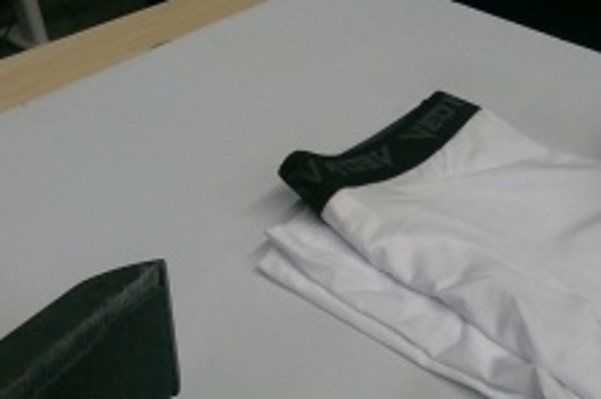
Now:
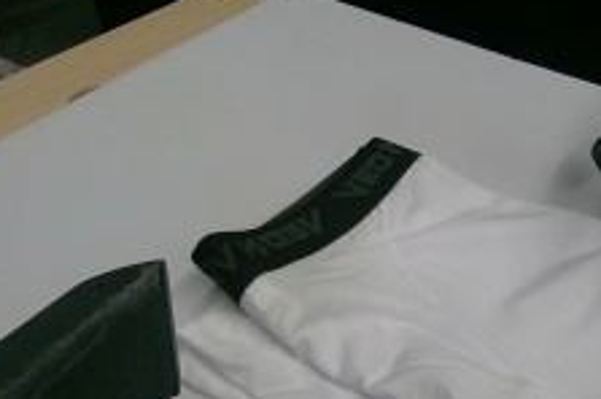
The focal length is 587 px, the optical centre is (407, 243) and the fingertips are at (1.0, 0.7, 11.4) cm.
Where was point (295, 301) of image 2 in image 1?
[373, 214]
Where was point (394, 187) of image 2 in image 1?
[457, 134]
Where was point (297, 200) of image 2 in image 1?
[370, 138]
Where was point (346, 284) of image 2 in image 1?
[416, 206]
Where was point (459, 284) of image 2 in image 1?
[519, 216]
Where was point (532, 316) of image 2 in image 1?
[586, 248]
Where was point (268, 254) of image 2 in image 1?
[347, 175]
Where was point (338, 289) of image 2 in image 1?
[409, 210]
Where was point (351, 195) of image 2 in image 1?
[417, 137]
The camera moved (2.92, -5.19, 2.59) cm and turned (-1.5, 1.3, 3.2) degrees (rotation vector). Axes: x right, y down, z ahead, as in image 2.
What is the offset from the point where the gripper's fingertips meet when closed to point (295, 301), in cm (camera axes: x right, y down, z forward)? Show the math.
Same point in image 1: (373, 214)
Lens distortion: small
Corrected for the turn = (373, 214) rotated by (1.5, -1.3, -3.2) degrees = (358, 201)
Shift in y = 201 - 301 = -100 px
Pixels from centre = 201 - 243 = -42 px
Depth = (focal length * move down - pixels from centre * move ahead) / shift = (587 * (-5.19) - (-42) * 2.59) / (-100) = (-3046.53 - (-108.78)) / (-100) = -2937.75 / (-100) = 29.4 cm
Right of the camera = (x - centre x) * depth / focal length = (295 - 407) * 29.4 / 587 = -5.6 cm
Down from the camera = (y - centre y) * depth / focal length = (301 - 243) * 29.4 / 587 = 2.9 cm
From the fingertips = (right, down, depth) - fingertips = (-5.6, 2.9, 29.4) - (1.0, 0.7, 11.4) = (-6.6, 2.2, 18.0) cm
Would the fingertips close on that exact spot? no
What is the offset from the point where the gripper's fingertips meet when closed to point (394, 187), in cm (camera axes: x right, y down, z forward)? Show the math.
Same point in image 1: (457, 134)
Lens distortion: small
Corrected for the turn = (457, 134) rotated by (1.5, -1.3, -3.2) degrees = (437, 116)
Shift in y = 116 - 187 = -71 px
Pixels from centre = 116 - 243 = -127 px
Depth = (focal length * move down - pixels from centre * move ahead) / shift = (587 * (-5.19) - (-127) * 2.59) / (-71) = (-3046.53 - (-328.93)) / (-71) = -2717.6 / (-71) = 38.3 cm
Right of the camera = (x - centre x) * depth / focal length = (394 - 407) * 38.3 / 587 = -0.8 cm
Down from the camera = (y - centre y) * depth / focal length = (187 - 243) * 38.3 / 587 = -3.7 cm
From the fingertips = (right, down, depth) - fingertips = (-0.8, -3.7, 38.3) - (1.0, 0.7, 11.4) = (-1.8, -4.4, 26.9) cm
Would the fingertips close on that exact spot? no
